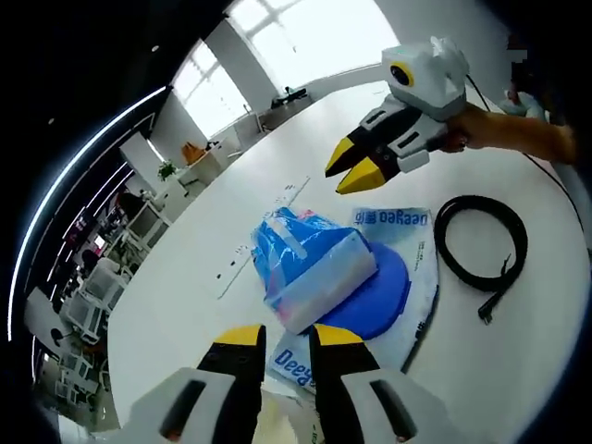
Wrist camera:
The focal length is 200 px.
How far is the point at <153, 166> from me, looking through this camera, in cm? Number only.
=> 427.1
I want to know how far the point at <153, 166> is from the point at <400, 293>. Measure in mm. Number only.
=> 6094
